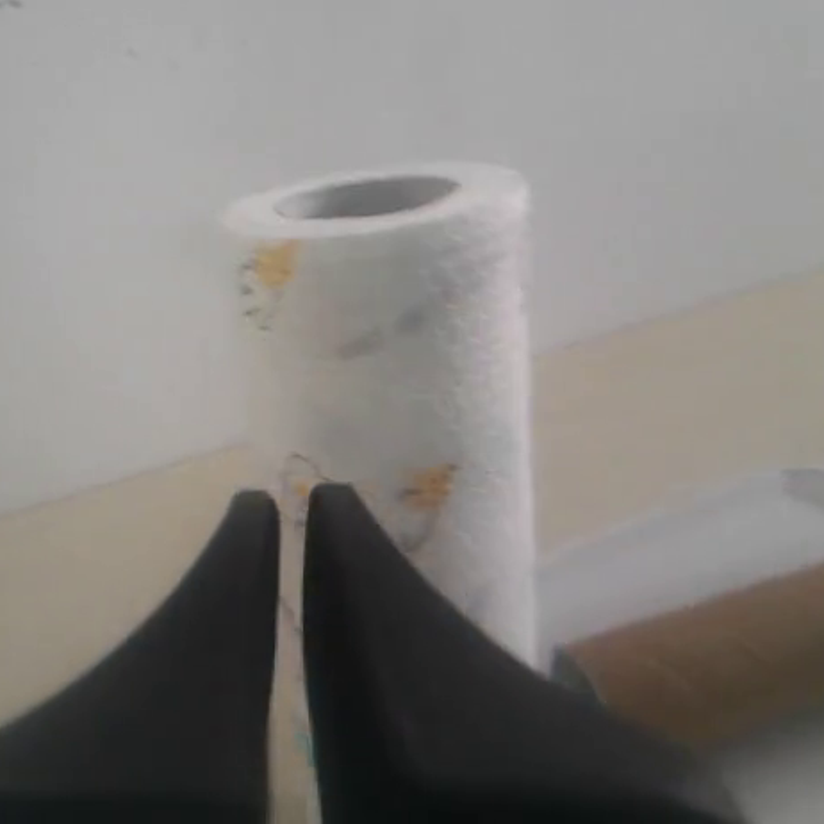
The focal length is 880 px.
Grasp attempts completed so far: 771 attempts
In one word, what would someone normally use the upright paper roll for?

Wiping

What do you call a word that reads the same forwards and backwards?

It's called a palindrome.

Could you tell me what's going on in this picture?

A dark two-fingered gripper is in front of an upright patterned paper towel roll on a beige surface, with a brown cylindrical object lying to the right.

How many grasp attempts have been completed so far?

771 attempts

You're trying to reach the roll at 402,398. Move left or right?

right

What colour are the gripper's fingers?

The fingers are black.

